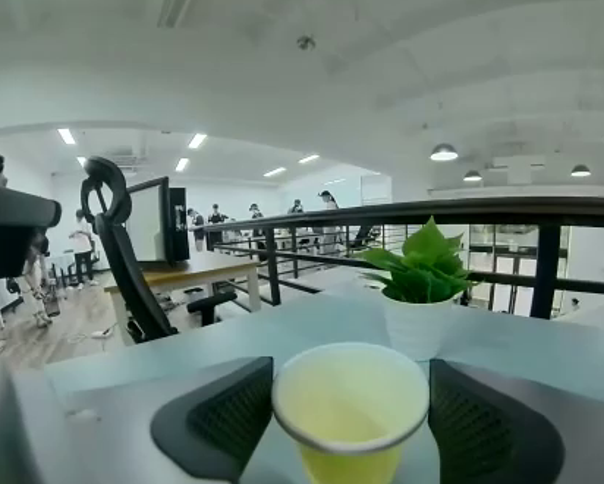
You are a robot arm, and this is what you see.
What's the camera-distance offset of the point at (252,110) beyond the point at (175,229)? The point at (252,110) is farther by 159 cm.
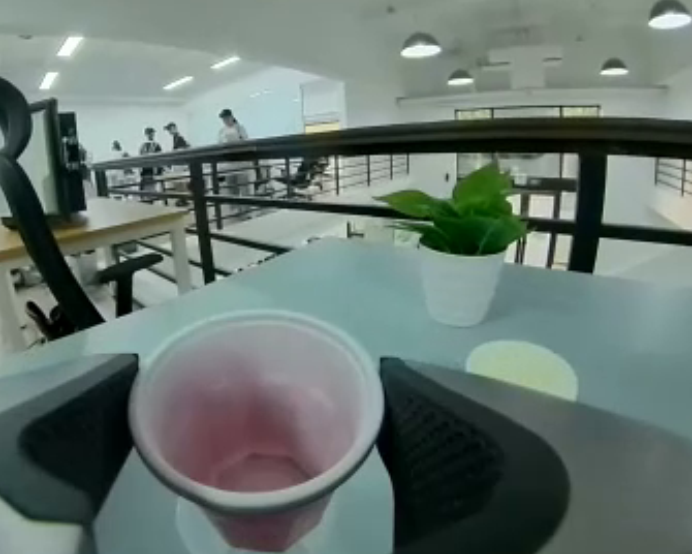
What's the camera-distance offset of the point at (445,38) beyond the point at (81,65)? The point at (445,38) is farther by 159 cm.
